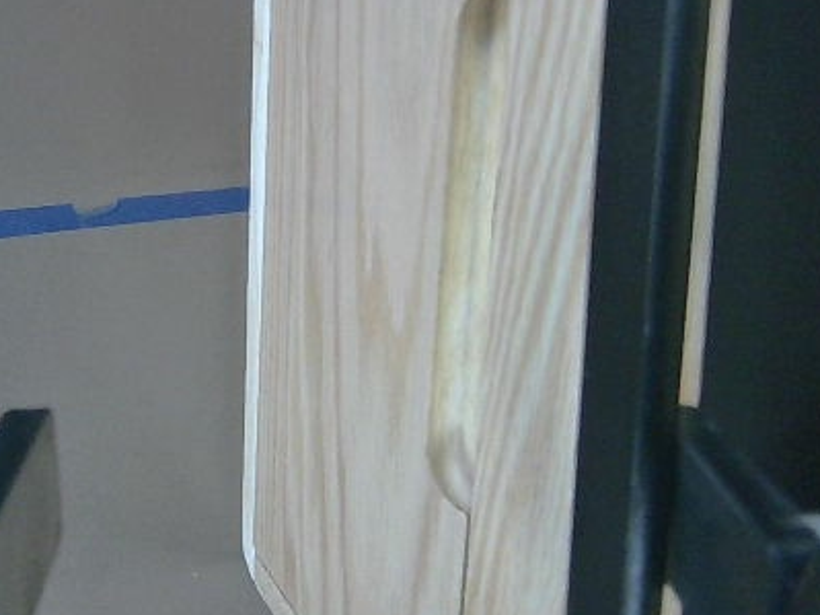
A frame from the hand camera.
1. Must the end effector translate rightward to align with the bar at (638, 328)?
Yes
